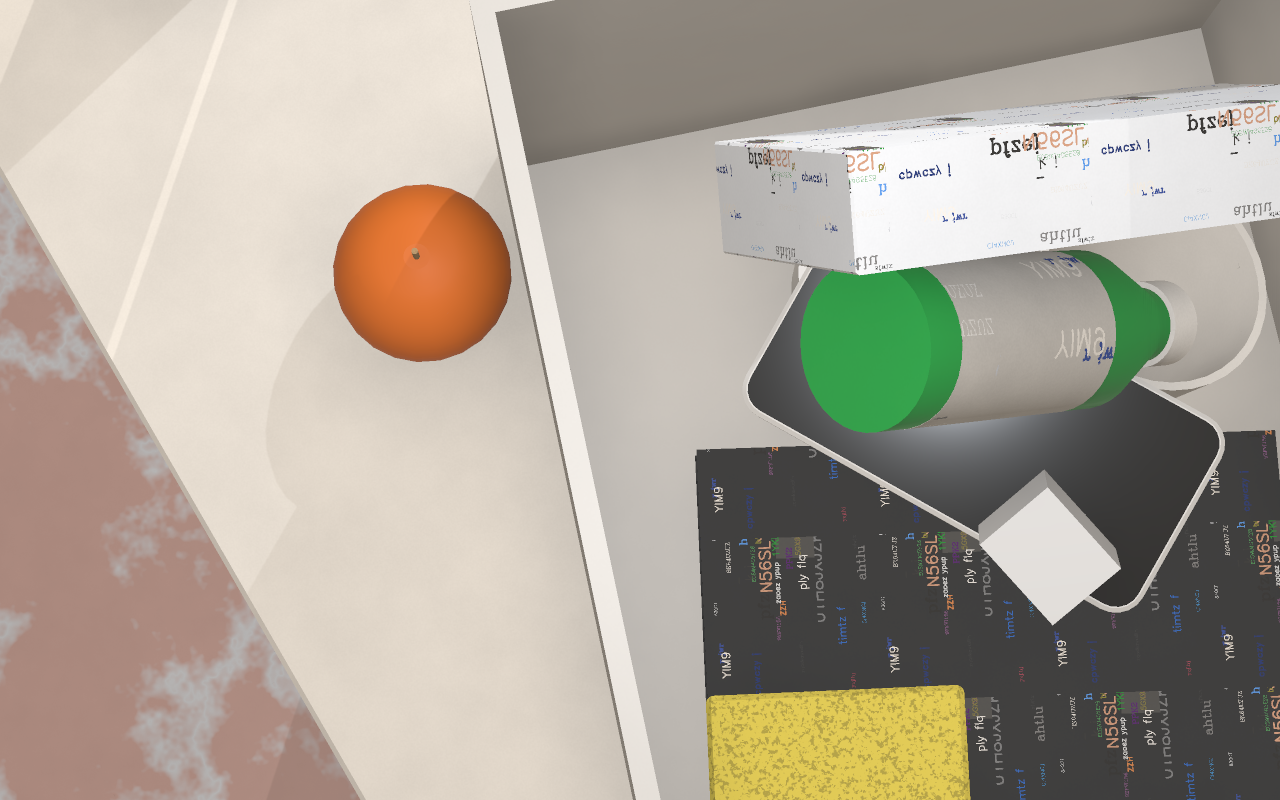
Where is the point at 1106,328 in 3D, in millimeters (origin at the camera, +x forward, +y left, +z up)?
(907, -153, 23)

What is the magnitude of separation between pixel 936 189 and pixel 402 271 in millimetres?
288

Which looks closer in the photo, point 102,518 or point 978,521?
point 978,521

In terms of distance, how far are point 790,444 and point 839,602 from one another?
7.6 cm

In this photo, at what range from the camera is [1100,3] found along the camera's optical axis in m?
1.062

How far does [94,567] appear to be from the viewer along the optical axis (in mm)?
2018

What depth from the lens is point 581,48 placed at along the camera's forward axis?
3.192 feet

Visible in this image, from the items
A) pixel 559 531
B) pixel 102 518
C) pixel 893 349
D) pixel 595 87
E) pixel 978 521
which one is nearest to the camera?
pixel 893 349

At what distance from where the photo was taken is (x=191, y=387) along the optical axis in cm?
111.3

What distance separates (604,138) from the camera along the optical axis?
110.7cm

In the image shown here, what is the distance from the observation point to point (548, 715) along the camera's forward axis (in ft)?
3.588

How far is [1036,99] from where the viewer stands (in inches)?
44.47

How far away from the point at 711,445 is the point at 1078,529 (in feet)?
0.717

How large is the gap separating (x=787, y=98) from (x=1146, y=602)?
244 millimetres

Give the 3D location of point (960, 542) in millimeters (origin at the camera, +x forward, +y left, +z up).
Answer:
(1070, -124, -55)

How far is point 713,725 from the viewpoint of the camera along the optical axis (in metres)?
1.004

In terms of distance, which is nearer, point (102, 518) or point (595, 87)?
point (595, 87)
